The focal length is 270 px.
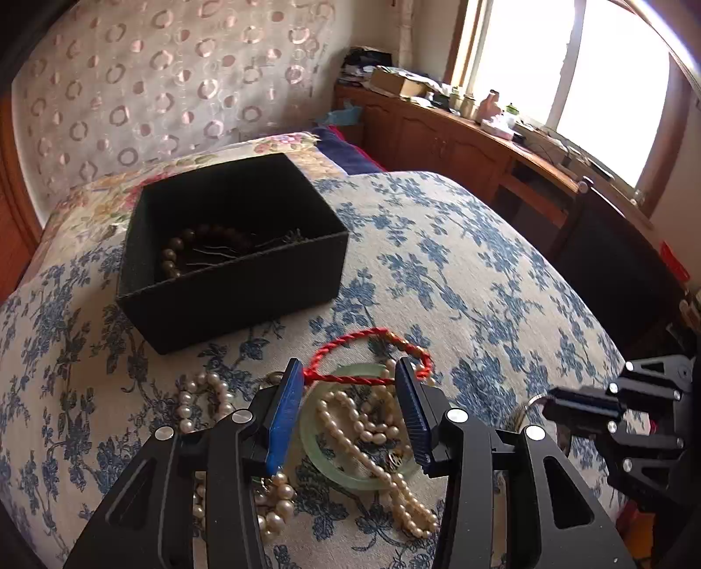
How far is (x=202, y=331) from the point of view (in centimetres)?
13.9

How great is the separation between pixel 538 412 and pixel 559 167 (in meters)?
1.449

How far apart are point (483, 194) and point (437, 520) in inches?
53.11

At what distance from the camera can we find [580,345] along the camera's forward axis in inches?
7.43

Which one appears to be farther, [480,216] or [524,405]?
[480,216]

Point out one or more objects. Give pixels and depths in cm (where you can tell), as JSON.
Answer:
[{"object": "dark bead bracelet", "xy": [193, 245]}, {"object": "green jade bangle", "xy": [315, 454]}, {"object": "black open box", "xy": [227, 271], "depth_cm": 11.7}, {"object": "red cord bracelet", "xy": [351, 345]}, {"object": "wooden sideboard", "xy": [482, 145], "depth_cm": 101.3}]

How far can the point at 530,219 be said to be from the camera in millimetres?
1281

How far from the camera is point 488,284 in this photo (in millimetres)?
219

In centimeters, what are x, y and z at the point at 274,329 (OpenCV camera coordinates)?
(-4.7, 2.0, 16.3)

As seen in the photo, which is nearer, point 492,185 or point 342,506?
point 342,506

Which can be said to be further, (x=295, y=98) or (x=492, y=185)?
(x=295, y=98)

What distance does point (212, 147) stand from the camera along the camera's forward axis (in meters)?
1.542

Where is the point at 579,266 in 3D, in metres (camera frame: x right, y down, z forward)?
(0.657, -0.089, 0.561)

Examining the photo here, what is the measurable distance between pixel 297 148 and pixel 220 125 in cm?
96.0

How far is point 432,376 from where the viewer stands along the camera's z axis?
15.6 centimetres

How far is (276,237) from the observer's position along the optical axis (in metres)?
0.199

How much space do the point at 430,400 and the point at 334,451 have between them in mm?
66

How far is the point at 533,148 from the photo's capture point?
1.051 m
